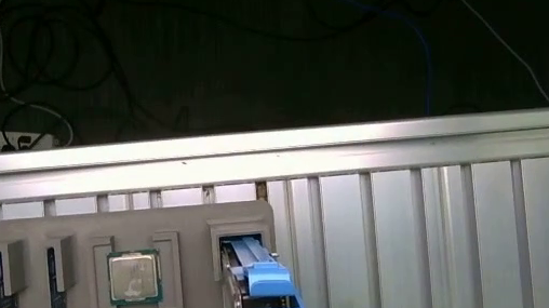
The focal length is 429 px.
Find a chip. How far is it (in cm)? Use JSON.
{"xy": [134, 278], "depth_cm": 30.0}
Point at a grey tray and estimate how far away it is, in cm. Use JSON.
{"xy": [74, 227], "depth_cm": 31.2}
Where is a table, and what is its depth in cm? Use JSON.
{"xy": [418, 232], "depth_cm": 32.8}
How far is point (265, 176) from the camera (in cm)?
32.5
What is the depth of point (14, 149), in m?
1.13
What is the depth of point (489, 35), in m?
1.17
